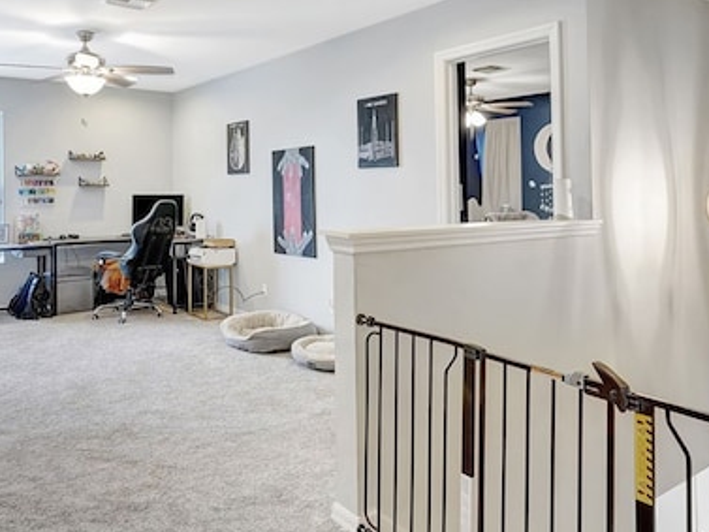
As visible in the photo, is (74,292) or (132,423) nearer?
(132,423)

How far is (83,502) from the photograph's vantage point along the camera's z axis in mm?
2473

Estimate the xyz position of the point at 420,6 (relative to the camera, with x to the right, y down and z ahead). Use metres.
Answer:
(0.44, -1.78, 4.40)

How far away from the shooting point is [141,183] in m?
7.42

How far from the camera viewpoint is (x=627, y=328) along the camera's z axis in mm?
3882

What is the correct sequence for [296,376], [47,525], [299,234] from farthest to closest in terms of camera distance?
[299,234]
[296,376]
[47,525]

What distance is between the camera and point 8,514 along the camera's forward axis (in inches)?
93.0

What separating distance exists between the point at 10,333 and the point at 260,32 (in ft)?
11.4

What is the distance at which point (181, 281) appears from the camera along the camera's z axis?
7.20 m

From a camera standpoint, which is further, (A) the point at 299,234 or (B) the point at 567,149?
(A) the point at 299,234

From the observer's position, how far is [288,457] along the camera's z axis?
9.93 ft

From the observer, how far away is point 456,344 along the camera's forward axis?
7.03ft

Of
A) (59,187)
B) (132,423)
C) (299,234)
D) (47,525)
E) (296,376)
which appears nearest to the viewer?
(47,525)

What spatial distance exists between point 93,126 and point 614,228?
18.5 ft

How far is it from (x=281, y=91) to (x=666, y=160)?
3264 millimetres

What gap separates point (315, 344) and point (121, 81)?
2640 millimetres

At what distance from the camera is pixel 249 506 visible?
2.51m

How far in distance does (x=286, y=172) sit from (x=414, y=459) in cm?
369

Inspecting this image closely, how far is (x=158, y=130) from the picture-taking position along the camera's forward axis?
7.51m

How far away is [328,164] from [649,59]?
2442 millimetres

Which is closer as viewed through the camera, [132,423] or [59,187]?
[132,423]

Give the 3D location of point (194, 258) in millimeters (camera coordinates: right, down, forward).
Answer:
(-1663, -80, 6486)

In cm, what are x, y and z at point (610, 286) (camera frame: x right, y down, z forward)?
(141, 11, 375)
